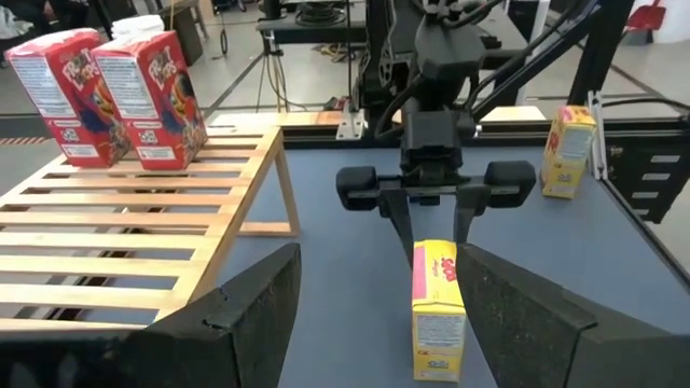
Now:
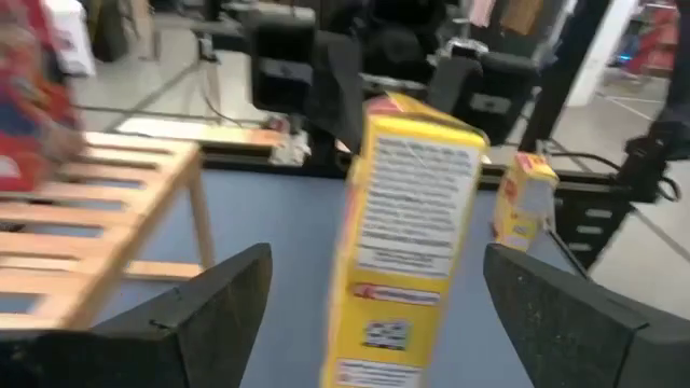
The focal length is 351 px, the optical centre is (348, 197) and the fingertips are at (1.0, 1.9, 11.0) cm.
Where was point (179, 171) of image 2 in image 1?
[270, 153]
